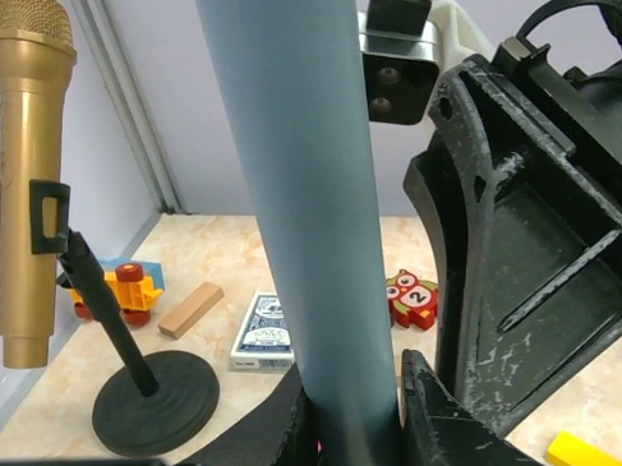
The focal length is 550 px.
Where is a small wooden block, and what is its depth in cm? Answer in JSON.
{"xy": [193, 307], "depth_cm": 58.8}
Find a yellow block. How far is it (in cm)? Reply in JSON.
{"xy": [581, 460], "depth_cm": 40.9}
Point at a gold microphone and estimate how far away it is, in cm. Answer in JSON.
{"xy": [28, 38], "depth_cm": 32.5}
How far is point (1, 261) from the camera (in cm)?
33.8
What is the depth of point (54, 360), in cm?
56.6
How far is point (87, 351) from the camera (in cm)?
56.9
